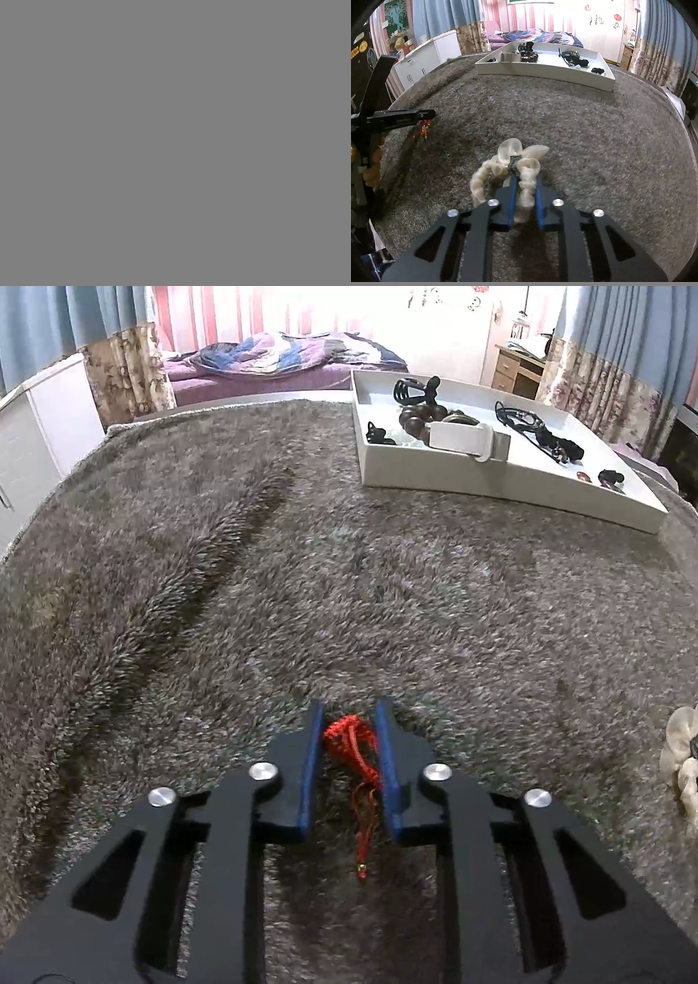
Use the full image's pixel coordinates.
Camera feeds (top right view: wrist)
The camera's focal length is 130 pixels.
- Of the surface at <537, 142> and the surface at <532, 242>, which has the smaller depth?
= surface at <532, 242>
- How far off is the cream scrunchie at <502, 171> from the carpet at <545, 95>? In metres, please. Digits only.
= 0.160
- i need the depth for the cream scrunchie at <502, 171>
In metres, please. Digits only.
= 0.124
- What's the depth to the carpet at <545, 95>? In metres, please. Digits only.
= 0.225
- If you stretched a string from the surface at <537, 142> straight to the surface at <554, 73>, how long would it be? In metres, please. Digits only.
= 0.176
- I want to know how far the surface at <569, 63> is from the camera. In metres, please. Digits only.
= 0.306
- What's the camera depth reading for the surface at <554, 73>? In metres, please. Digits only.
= 0.250
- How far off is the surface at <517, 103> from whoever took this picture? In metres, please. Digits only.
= 0.215
